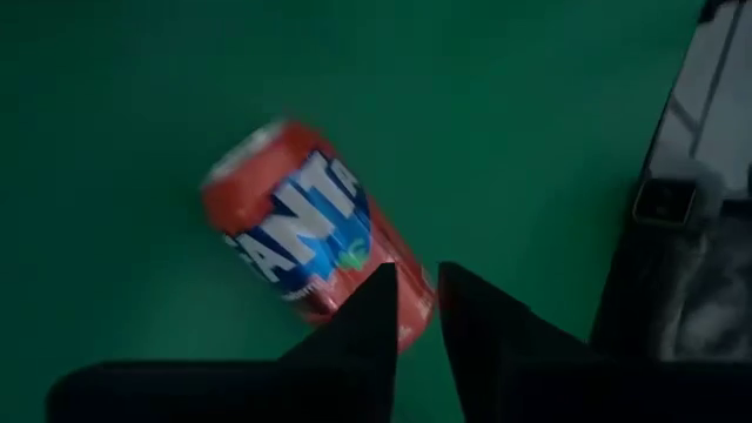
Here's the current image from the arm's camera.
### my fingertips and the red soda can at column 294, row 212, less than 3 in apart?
yes

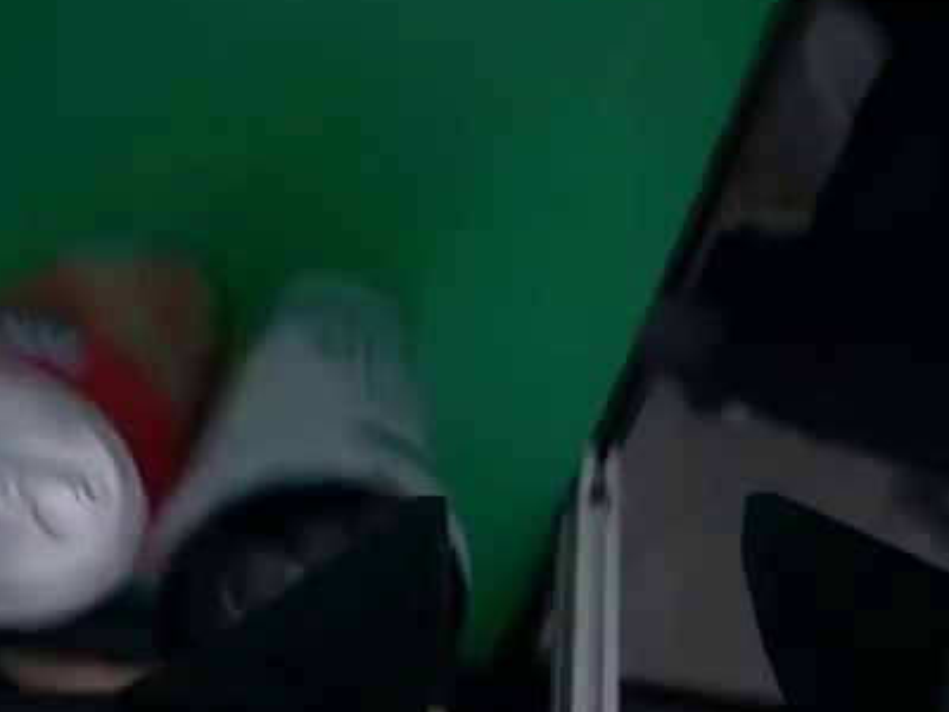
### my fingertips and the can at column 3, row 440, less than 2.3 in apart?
no

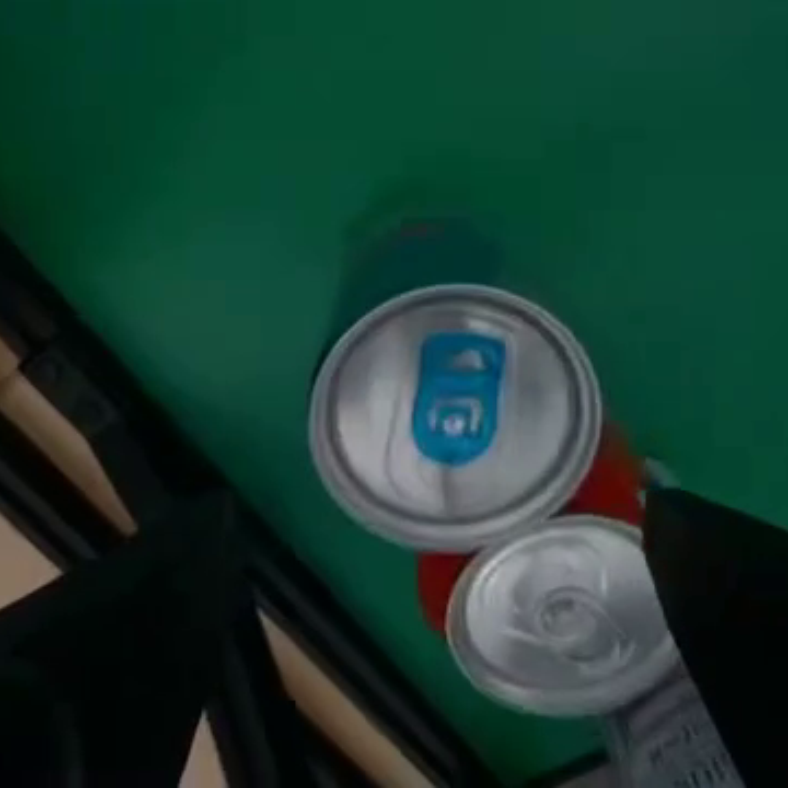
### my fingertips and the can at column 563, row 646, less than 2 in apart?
no

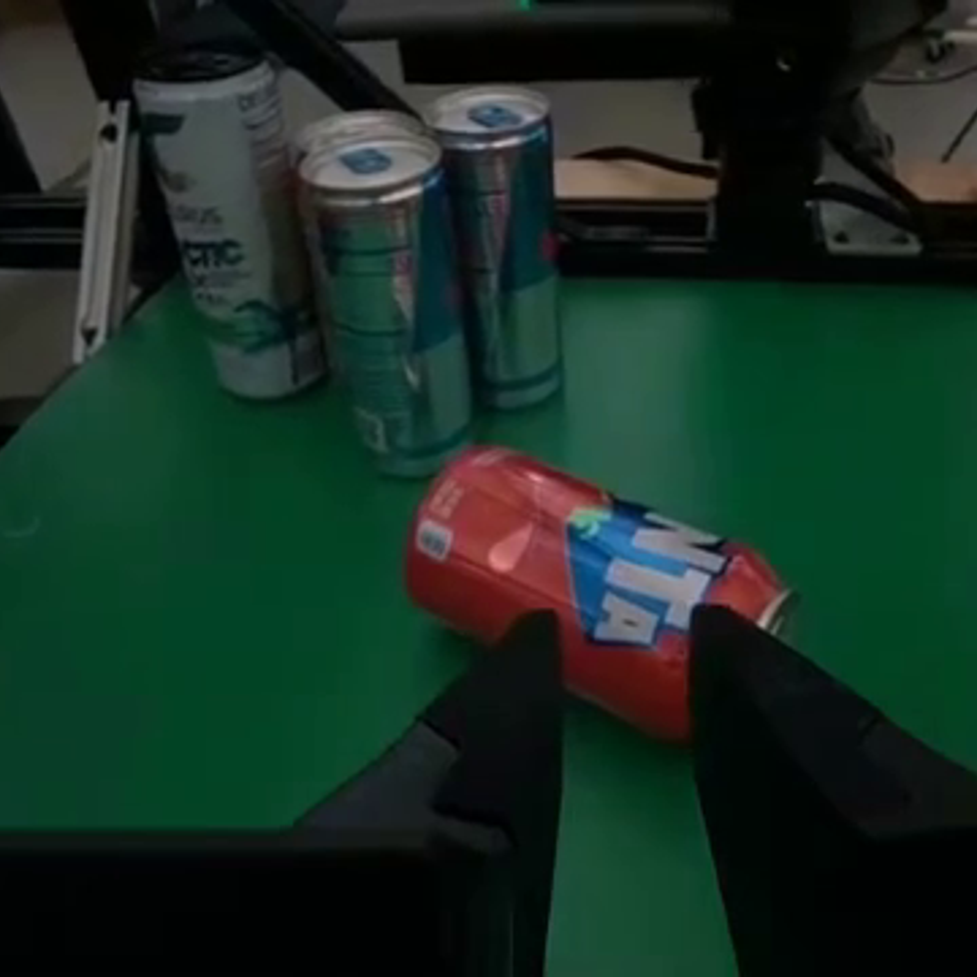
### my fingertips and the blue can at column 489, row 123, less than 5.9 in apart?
no

